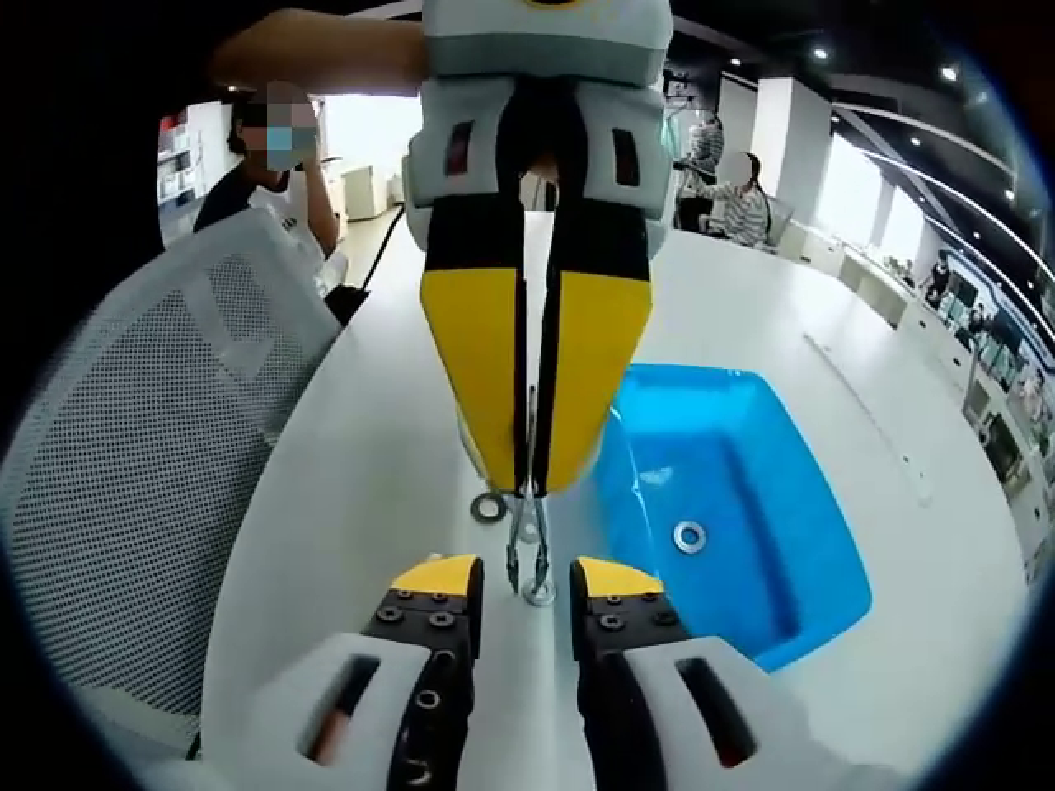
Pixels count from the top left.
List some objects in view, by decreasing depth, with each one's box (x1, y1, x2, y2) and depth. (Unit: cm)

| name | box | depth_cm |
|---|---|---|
| gray mesh chair | [765, 198, 795, 250] | 152.0 |
| blue plastic tray | [593, 364, 872, 671] | 19.1 |
| metal washer | [518, 508, 539, 545] | 17.0 |
| metal washer | [673, 521, 707, 555] | 16.5 |
| metal washer | [521, 578, 556, 608] | 14.4 |

